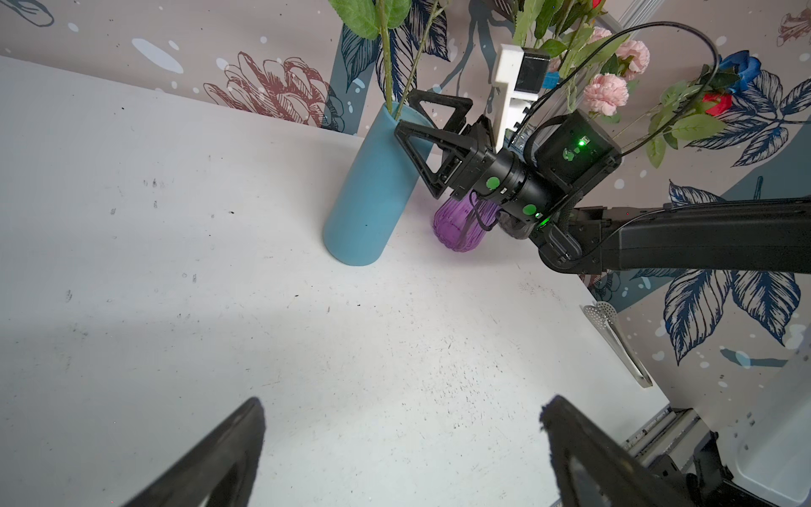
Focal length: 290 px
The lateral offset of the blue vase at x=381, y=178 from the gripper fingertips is 2.3 cm left.
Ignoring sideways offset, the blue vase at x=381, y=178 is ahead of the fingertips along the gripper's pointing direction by 29.5 cm.
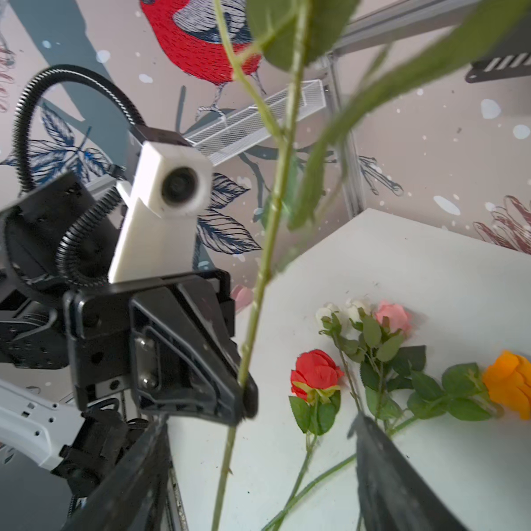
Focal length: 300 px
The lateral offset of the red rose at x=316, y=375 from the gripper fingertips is 8.7 cm right.
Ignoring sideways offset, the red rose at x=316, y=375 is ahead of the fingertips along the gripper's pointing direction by 27.9 cm.
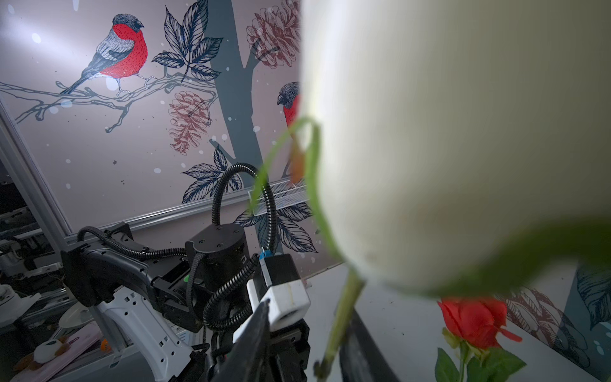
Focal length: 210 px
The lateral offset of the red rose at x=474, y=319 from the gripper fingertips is 18.1 cm right.
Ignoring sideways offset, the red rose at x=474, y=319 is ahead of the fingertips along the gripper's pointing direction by 8.0 cm.
